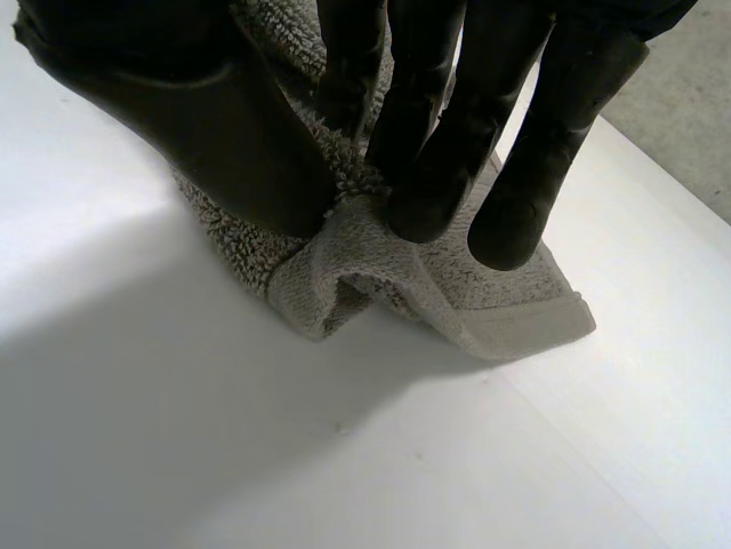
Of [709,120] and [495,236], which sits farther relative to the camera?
[709,120]

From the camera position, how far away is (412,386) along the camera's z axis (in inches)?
5.67

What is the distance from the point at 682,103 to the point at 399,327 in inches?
22.52

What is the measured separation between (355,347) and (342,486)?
0.04 meters

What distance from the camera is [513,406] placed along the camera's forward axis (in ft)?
0.51

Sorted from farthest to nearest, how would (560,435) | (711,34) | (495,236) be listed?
(711,34)
(560,435)
(495,236)

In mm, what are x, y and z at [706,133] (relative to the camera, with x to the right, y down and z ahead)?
(410, -163, 529)

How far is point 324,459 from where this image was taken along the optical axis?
12.2 cm

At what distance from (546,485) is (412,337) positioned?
0.206 feet

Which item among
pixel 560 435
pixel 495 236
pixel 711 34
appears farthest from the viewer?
pixel 711 34

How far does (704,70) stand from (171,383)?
646 mm

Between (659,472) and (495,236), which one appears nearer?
(495,236)

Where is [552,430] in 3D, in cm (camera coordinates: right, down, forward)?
(6.6, 5.6, 15.6)

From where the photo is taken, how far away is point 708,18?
1.620ft

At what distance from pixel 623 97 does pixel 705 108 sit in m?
0.09

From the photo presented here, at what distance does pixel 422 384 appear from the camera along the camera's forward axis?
0.477 feet

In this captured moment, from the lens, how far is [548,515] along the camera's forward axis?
137 millimetres

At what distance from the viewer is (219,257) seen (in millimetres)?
146

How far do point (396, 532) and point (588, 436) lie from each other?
87 millimetres

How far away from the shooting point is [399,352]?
15.0cm

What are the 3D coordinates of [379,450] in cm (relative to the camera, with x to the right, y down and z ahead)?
(0.5, 5.1, 12.7)

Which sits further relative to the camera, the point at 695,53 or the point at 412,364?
the point at 695,53

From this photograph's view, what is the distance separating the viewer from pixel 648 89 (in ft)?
1.79
